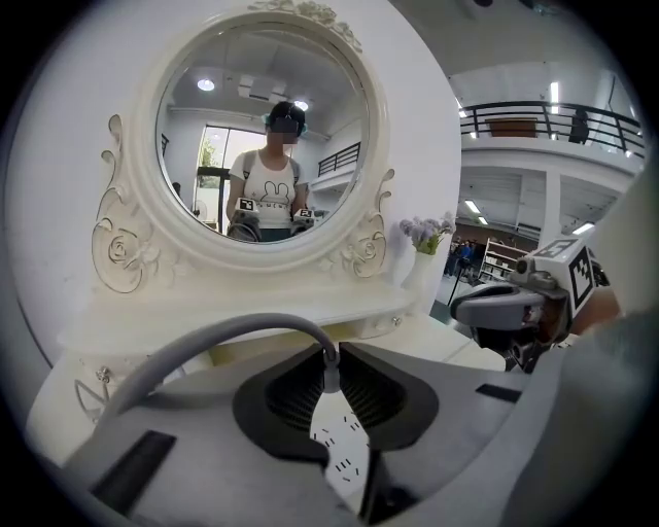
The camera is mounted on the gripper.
Q1. what is distance of the spot at pixel x=382, y=154 to the camera
(Unit: cm) A rough figure will do.
A1. 33 cm

Q2. what is distance of the spot at pixel x=217, y=217 to the camera
(Unit: cm) A rough figure will do.
A2. 25 cm

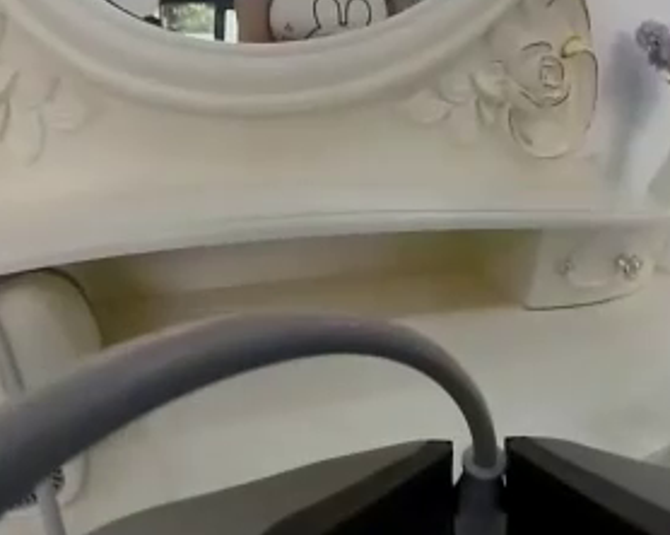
Q3. what is distance of the spot at pixel x=249, y=466 to the camera
(Unit: cm) A rough figure will do.
A3. 17 cm

Q4. what is distance of the spot at pixel x=550, y=230 to the camera
(Unit: cm) A rough figure will do.
A4. 23 cm

